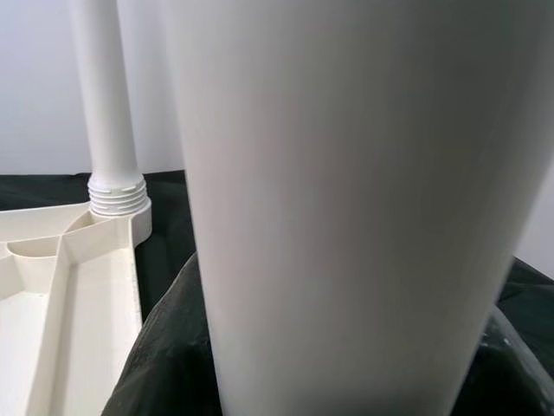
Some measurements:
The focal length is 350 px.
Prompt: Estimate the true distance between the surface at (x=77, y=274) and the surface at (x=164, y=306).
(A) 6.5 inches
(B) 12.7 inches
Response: B

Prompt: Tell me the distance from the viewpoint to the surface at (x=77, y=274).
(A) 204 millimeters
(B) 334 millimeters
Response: B

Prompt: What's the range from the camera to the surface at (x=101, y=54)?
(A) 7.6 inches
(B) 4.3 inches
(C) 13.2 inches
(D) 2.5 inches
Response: C

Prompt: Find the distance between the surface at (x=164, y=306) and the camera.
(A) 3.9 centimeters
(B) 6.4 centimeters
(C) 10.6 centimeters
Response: B

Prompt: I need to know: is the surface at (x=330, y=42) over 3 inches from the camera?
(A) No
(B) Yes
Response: A

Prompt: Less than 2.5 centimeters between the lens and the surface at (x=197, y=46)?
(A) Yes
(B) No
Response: B

